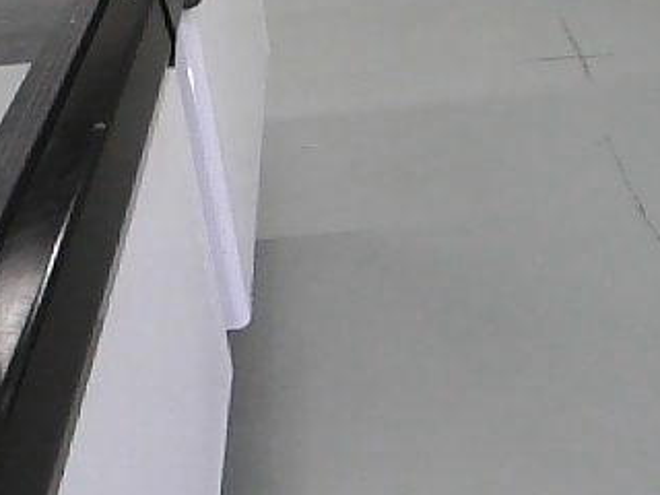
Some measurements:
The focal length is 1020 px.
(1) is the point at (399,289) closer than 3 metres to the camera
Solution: yes
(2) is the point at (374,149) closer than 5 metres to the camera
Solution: yes
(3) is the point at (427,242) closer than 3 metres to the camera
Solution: yes
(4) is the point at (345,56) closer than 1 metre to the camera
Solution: no
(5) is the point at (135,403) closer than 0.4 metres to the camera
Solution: no
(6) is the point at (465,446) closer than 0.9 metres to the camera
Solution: no
